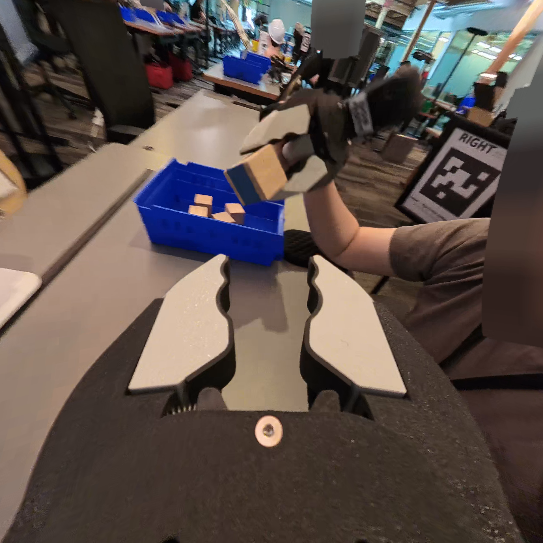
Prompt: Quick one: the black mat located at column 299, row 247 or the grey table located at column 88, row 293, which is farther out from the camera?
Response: The black mat is deeper.

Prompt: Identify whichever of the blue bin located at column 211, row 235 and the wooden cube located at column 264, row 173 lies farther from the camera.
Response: I'd go with the blue bin.

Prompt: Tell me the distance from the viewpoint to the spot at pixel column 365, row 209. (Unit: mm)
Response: The spot at pixel column 365, row 209 sits about 2470 mm away.

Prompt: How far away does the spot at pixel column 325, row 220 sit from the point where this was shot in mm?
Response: Approximately 458 mm.

